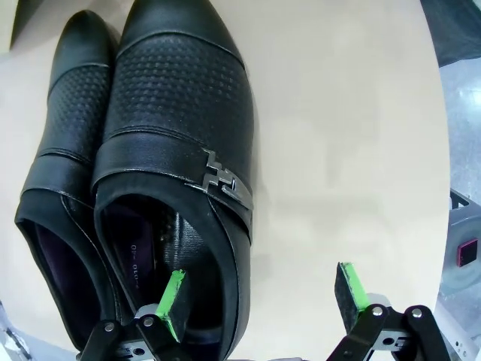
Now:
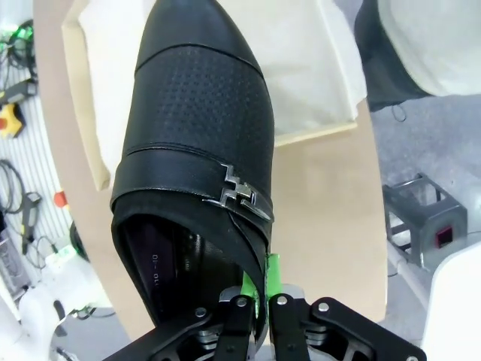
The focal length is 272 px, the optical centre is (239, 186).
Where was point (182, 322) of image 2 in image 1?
on the gripper
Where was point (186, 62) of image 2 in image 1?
moved
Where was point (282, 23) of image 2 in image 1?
out of view
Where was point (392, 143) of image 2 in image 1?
hidden
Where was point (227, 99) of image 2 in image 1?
moved
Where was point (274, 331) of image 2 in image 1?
on the gripper
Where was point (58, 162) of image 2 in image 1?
out of view
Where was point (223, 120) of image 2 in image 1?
moved
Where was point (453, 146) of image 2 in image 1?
[473, 154]
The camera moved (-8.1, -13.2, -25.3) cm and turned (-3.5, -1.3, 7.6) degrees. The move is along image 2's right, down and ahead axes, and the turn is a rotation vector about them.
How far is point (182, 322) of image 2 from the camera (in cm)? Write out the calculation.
Match in image 1: it moves with the camera, so can't triangulate
Estimated depth ≈ 9.2 cm
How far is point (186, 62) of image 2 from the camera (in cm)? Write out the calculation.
Match in image 1: it moved, so can't triangulate
Estimated depth ≈ 13.4 cm
